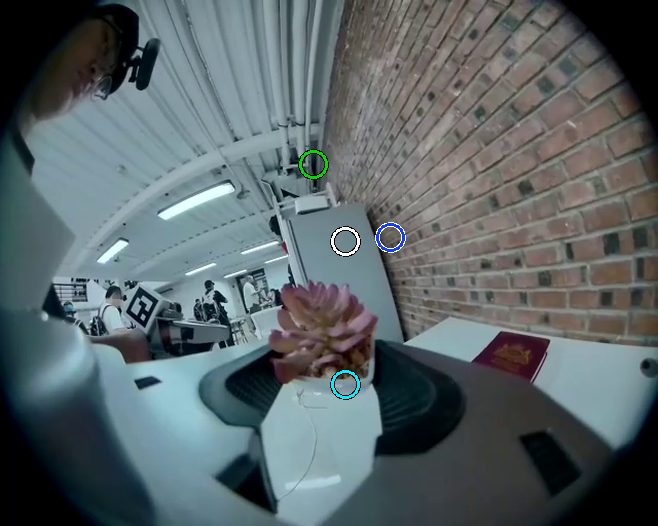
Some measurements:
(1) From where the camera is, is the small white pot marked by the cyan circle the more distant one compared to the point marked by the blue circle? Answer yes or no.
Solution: no
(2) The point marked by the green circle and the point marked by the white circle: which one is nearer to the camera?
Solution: the point marked by the white circle
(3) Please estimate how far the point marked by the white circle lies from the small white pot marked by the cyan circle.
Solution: 91.4 centimeters
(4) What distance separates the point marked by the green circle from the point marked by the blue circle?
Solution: 191.7 centimeters
